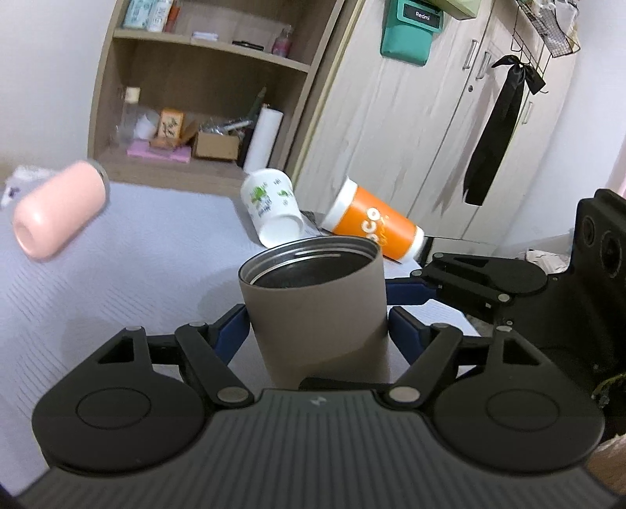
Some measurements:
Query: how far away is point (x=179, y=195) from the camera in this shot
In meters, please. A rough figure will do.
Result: 0.36
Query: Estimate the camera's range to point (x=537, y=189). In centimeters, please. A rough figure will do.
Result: 107
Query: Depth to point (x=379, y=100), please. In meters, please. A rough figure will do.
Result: 0.62
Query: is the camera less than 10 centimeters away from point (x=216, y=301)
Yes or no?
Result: No
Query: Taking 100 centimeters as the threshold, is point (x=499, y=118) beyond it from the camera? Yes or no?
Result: No
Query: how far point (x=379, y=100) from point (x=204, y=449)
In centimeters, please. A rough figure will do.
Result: 71
